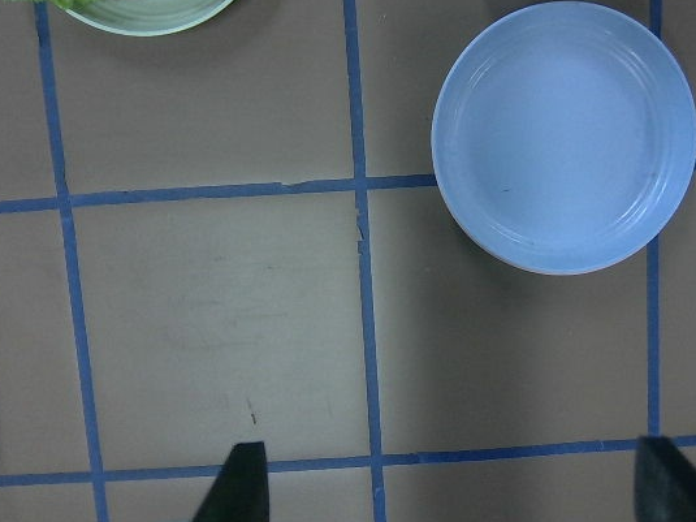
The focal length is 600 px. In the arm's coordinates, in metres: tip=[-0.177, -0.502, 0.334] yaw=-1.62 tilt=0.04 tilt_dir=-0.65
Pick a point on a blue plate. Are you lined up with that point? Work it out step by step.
Blue plate: at (566, 123)
Spot straight below the gripper: (409, 272)
Error right in the picture: about 0.127 m
Error up in the picture: about 0.119 m
Picture right, in the arm's axes = (cos(yaw), sin(yaw)) = (cos(-1.62), sin(-1.62)) = (-0.049, -0.999)
Picture up, in the arm's axes = (-sin(yaw), cos(yaw)) = (0.999, -0.049)
Move = error right * picture right + error up * picture up = 0.127 * (-0.049, -0.999) + 0.119 * (0.999, -0.049) = (0.113, -0.133) m
Target = tip + move = (-0.177, -0.502) + (0.113, -0.133) = (-0.064, -0.635) m
Distance to move = sqrt(0.113^2 + (-0.133)^2) = 0.175 m
Lined up (within 0.02 m)? 0.175 >= 0.02, so no
